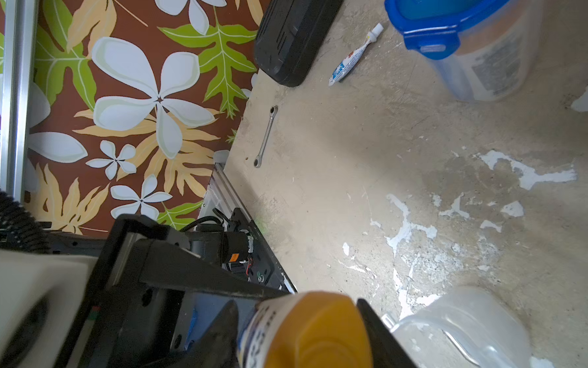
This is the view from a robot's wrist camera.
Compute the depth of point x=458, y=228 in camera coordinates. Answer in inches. About 9.3 in.
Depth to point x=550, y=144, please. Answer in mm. About 196 mm.
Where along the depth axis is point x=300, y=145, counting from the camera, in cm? About 43.1 cm.
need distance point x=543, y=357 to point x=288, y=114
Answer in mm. About 451 mm.
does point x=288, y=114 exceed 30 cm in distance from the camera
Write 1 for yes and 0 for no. 1
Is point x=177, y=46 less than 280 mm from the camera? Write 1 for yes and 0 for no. 0
